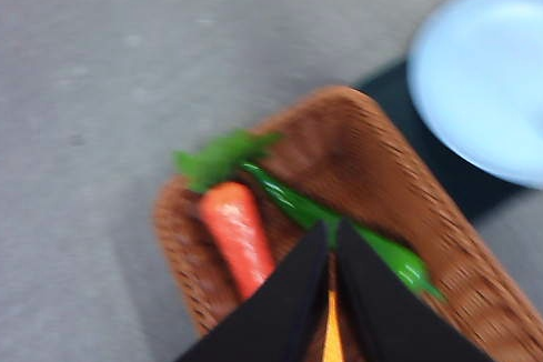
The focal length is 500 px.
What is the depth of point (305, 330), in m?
0.083
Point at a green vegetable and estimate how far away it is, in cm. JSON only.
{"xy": [303, 210], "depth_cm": 40.3}
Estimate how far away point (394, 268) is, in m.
0.367
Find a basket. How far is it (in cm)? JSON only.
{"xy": [340, 152], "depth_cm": 45.4}
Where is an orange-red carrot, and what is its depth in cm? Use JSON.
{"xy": [229, 211], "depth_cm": 37.8}
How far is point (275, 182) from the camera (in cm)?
40.5
